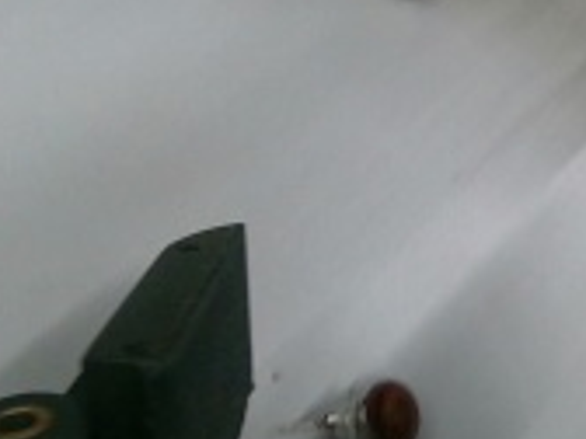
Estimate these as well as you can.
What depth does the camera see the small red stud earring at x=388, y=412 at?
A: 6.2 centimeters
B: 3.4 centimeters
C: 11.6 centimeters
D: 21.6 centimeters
C
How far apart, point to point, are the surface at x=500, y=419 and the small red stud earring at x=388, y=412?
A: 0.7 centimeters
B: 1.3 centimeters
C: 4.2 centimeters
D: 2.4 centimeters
D
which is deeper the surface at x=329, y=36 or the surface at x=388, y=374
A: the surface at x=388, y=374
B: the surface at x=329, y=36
B
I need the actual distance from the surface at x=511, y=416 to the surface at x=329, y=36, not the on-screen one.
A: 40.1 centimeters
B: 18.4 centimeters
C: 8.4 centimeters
C
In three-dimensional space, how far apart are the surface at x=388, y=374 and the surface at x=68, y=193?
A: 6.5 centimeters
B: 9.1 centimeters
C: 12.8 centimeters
A
